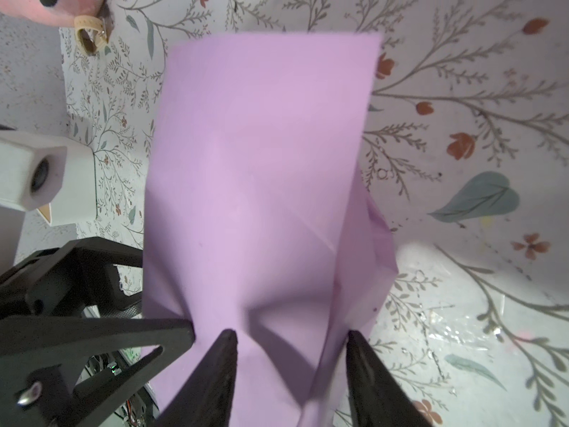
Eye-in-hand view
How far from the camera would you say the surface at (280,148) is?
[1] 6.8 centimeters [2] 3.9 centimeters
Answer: 1
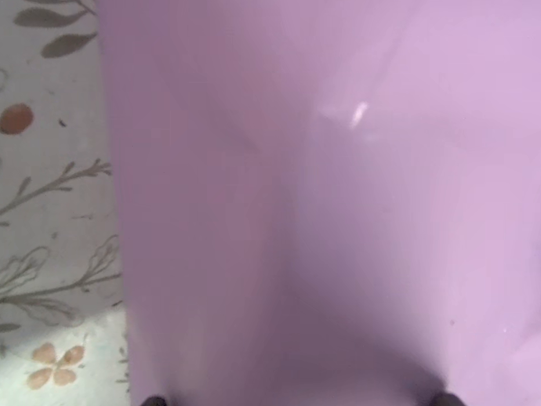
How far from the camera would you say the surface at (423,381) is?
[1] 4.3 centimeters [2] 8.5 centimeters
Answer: 2
